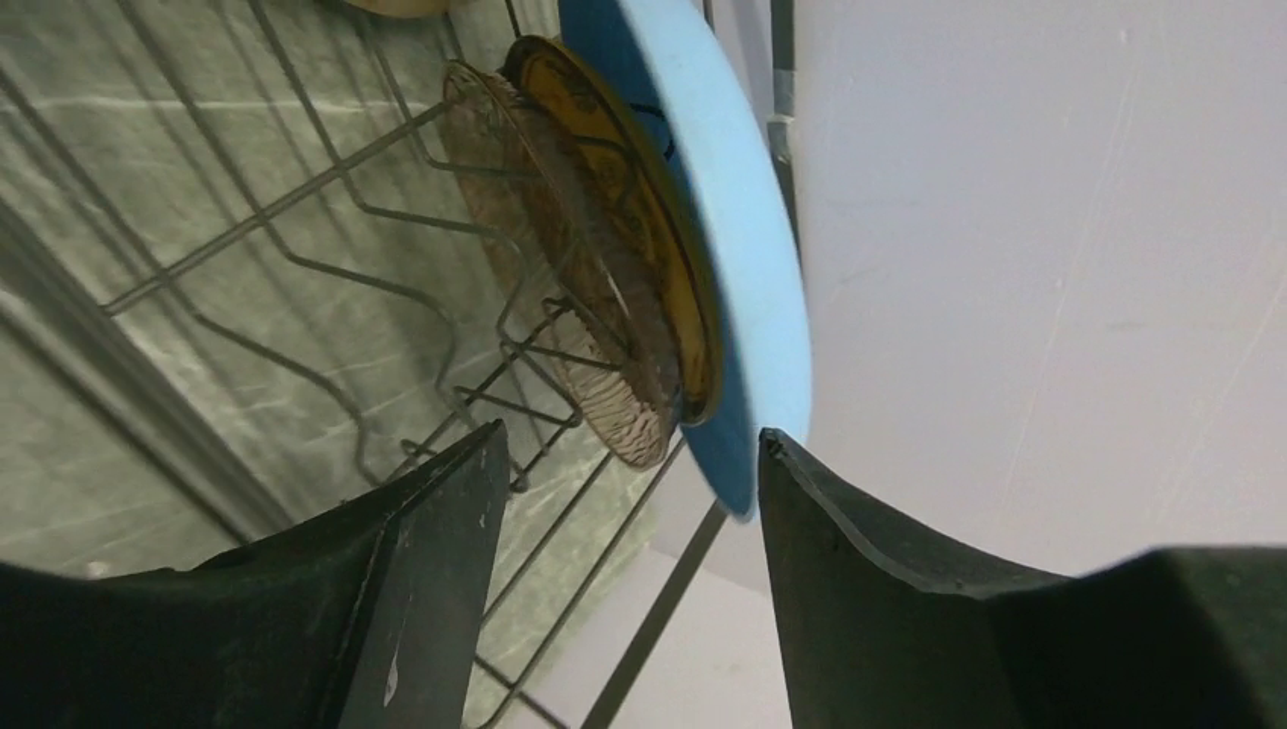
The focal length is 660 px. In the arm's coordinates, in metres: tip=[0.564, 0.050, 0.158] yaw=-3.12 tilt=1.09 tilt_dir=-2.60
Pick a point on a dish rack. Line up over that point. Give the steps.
Dish rack: at (261, 325)
Where the gripper would land: (268, 326)
Error right in the image ≈ -0.002 m
Error up in the image ≈ 0.001 m
Image right, in the arm's axes = (cos(yaw), sin(yaw)) = (cos(-3.12), sin(-3.12)) = (-1.000, -0.022)
Image up, in the arm's axes = (-sin(yaw), cos(yaw)) = (0.022, -1.000)
Move = error right × image right + error up × image up = -0.002 × (-1.000, -0.022) + 0.001 × (0.022, -1.000) = (0.002, -0.001) m
Target = tip + move = (0.564, 0.050) + (0.002, -0.001) = (0.566, 0.049) m
Distance to move = √(0.002² + (-0.001)²) = 0.002 m
Lined up already (within 0.02 m)? 0.002 < 0.02, so yes
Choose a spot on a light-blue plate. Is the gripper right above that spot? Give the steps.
Light-blue plate: at (645, 41)
Where the gripper would land: (268, 326)
Error right in the image ≈ 0.029 m
Error up in the image ≈ 0.083 m
Image right, in the arm's axes = (cos(yaw), sin(yaw)) = (cos(-3.12), sin(-3.12)) = (-1.000, -0.022)
Image up, in the arm's axes = (-sin(yaw), cos(yaw)) = (0.022, -1.000)
Move = error right × image right + error up × image up = 0.029 × (-1.000, -0.022) + 0.083 × (0.022, -1.000) = (-0.027, -0.084) m
Target = tip + move = (0.564, 0.050) + (-0.027, -0.084) = (0.537, -0.034) m
Distance to move = √((-0.027)² + (-0.084)²) = 0.088 m
Lined up (within 0.02 m)? 0.088 ≥ 0.02, so no
